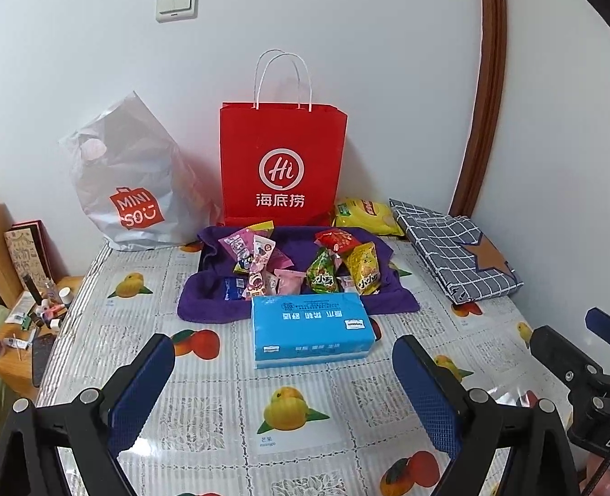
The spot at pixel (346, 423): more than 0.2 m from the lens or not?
yes
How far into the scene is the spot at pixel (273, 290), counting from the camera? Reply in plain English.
About 0.435 m from the camera.
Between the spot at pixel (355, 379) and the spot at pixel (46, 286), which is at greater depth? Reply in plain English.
The spot at pixel (46, 286), it's more distant.
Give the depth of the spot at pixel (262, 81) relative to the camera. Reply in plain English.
0.514 m from the camera.
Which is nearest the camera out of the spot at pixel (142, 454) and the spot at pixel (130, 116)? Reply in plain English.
It looks like the spot at pixel (142, 454) is nearer.
